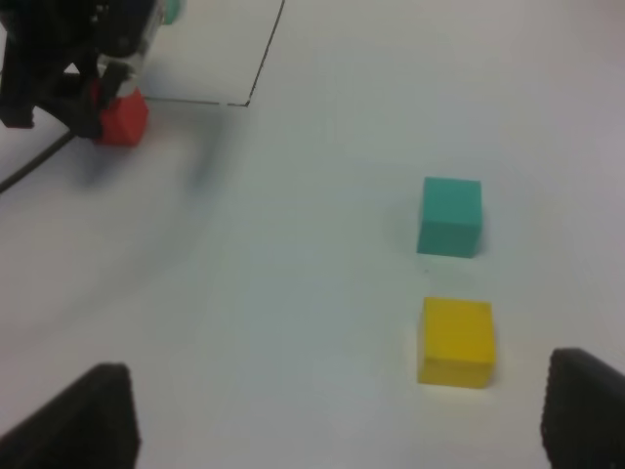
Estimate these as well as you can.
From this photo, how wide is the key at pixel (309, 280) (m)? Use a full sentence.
I can't find the key in this picture.
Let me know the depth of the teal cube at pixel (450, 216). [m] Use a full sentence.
As far as I can tell, the teal cube at pixel (450, 216) is 0.403 metres from the camera.
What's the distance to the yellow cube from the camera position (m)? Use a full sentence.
The yellow cube is at a depth of 0.346 metres.
